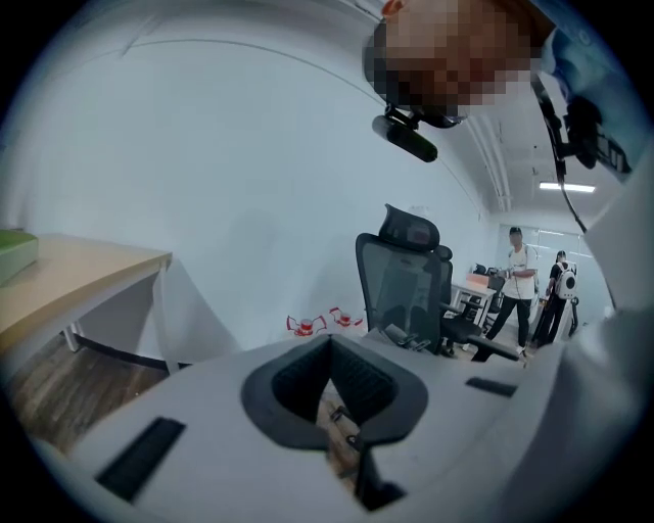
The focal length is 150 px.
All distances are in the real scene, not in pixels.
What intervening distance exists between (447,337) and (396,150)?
4.916 feet

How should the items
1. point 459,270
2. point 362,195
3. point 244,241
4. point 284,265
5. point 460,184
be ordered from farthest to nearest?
point 459,270, point 460,184, point 362,195, point 284,265, point 244,241

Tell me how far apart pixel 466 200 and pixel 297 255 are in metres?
2.512

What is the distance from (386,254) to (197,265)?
2.738 feet

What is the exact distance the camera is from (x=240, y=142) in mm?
572

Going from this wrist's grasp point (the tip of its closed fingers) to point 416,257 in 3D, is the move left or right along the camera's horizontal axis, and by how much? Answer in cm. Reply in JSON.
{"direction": "right", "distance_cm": 38.8}

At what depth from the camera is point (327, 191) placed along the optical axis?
815 millimetres

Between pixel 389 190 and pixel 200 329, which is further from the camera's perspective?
pixel 389 190

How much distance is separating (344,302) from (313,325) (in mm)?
260

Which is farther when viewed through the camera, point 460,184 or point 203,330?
point 460,184

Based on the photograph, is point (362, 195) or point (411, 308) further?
point (362, 195)

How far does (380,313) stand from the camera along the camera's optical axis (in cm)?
53.4

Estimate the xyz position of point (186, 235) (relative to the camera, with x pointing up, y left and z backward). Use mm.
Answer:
(115, 636, -552)

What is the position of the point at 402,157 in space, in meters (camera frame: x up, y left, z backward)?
(0.817, -0.592, -1.019)

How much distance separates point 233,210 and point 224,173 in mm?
186

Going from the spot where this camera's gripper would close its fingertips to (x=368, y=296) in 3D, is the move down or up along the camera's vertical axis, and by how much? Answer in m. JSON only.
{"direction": "down", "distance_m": 0.075}

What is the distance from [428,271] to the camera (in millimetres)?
652

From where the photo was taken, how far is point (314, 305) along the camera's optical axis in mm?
903

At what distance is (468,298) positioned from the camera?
1398mm

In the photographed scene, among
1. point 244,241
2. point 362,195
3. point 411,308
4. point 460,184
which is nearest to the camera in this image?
point 411,308

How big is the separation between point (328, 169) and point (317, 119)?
319 millimetres

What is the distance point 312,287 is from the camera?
87.7cm

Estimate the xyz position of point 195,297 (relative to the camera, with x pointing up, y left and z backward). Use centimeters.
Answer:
(-18.0, 64.1, -61.0)

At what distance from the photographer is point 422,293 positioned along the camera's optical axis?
63.0cm

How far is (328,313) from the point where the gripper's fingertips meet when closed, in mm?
860

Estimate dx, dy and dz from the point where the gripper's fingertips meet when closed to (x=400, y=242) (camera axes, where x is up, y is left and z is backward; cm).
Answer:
(12.9, -29.4, -49.3)

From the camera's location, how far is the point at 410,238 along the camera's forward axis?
2.021 ft
